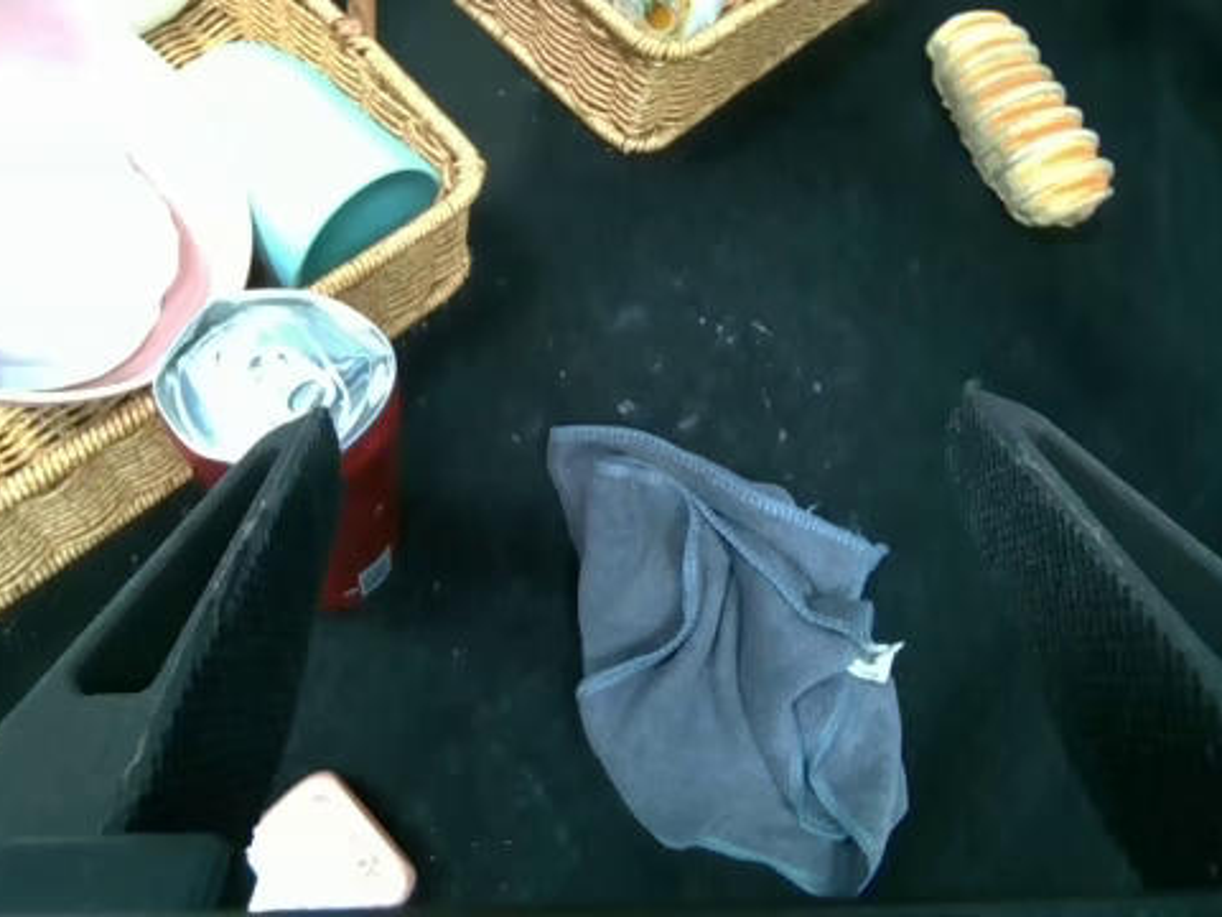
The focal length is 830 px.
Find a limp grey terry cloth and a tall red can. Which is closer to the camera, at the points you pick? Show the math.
Limp grey terry cloth: pixel (737, 699), depth ~ 30.8 cm
Tall red can: pixel (278, 352), depth ~ 20.7 cm
Comparison: 20.7 < 30.8
Closer to the camera: tall red can
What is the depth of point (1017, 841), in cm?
34.2
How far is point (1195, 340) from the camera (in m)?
0.467
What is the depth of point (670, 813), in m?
0.297
